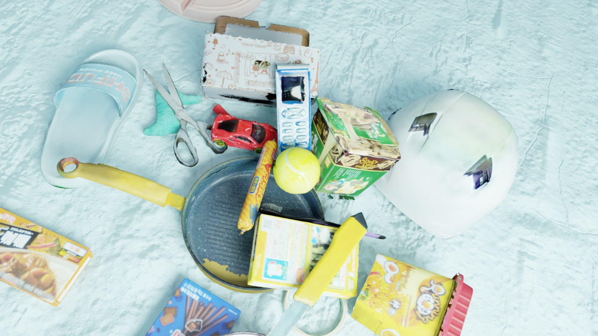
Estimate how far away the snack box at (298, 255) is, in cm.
55.6
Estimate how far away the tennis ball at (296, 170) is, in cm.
59.3
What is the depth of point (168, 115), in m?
0.664
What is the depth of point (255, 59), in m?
0.651
